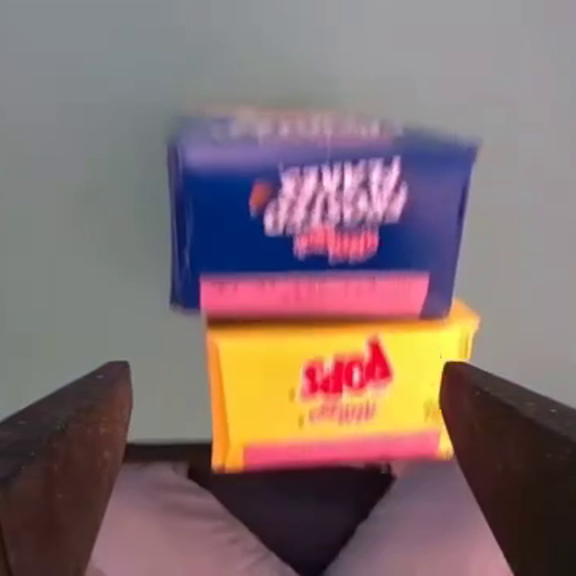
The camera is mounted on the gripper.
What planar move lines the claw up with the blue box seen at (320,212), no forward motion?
Correction is 0.4 inches right and 1.2 inches up.
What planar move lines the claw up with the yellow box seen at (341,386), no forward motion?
Correction is 0.7 inches right and 0.7 inches down.
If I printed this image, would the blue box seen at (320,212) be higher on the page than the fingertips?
Yes.
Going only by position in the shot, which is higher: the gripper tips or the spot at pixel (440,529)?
In the shot, the gripper tips appear higher than the spot at pixel (440,529).
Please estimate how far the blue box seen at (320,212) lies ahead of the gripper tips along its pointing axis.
Close to 1.3 inches.
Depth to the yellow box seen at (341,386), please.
Depth: 5.6 inches.
